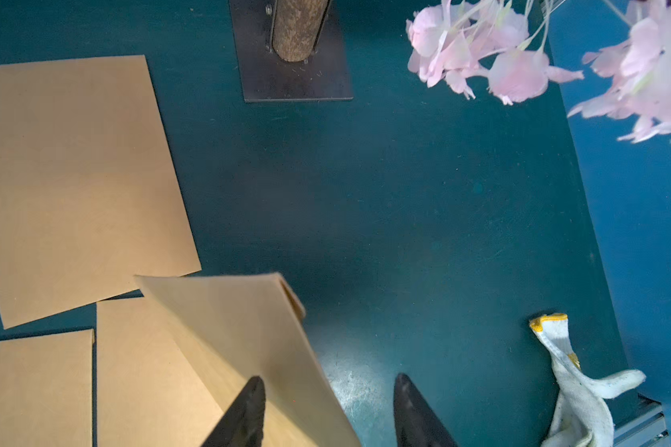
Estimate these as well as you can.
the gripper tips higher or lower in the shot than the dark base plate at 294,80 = lower
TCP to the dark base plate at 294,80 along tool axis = 32.3 centimeters
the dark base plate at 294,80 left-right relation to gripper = left
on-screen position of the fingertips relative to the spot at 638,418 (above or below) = above
